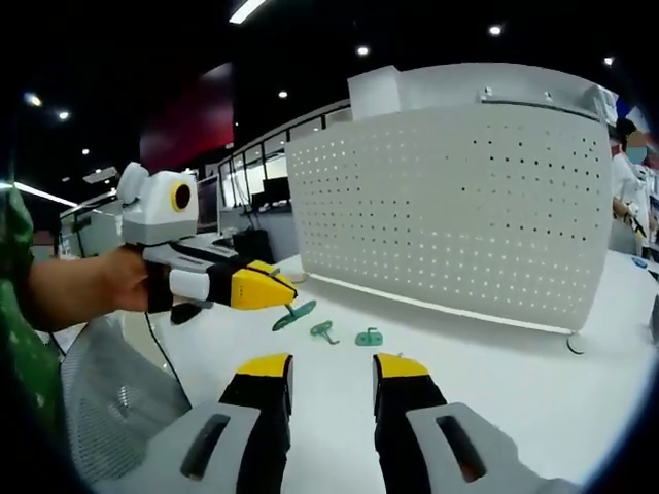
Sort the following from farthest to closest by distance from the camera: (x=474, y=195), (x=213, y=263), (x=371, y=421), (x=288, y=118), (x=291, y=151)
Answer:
(x=288, y=118) > (x=291, y=151) > (x=474, y=195) > (x=371, y=421) > (x=213, y=263)

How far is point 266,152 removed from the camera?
184.97 inches

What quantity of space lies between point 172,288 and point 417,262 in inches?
14.94

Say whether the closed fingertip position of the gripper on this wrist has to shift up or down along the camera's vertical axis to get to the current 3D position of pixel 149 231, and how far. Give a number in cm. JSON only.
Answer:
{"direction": "up", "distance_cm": 7.4}

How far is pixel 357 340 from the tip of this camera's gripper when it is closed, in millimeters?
226

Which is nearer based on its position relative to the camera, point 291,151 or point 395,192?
point 395,192

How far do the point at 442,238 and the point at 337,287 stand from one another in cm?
28.1

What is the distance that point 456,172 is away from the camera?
28.6 cm

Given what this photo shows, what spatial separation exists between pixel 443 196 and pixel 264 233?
251.7cm

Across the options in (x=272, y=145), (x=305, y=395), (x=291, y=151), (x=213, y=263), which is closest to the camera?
(x=213, y=263)

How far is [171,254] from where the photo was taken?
141mm

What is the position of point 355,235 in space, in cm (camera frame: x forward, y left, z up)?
(46.1, -4.8, 4.2)

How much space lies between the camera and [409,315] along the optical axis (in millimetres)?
383

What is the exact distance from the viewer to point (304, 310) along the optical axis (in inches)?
6.67

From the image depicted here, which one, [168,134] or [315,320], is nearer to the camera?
[315,320]

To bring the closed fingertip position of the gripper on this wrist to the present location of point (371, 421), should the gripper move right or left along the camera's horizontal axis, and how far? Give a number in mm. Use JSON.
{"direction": "right", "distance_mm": 33}

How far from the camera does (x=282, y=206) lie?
2.759 m

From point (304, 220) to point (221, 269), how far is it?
0.417 m

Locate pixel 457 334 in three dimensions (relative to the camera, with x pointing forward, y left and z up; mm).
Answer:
(305, -209, -135)

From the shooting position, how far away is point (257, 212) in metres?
2.785

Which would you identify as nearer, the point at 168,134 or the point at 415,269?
the point at 415,269

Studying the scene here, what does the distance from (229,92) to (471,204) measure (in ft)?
2.447

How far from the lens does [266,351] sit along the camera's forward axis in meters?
0.333

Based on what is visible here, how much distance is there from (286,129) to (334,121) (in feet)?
4.259

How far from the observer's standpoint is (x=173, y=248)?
158 mm

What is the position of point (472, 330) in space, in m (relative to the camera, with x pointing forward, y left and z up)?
(0.304, -0.239, -0.131)

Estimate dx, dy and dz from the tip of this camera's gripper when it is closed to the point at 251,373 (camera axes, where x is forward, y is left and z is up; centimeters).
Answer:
(-5.4, 4.4, 0.8)
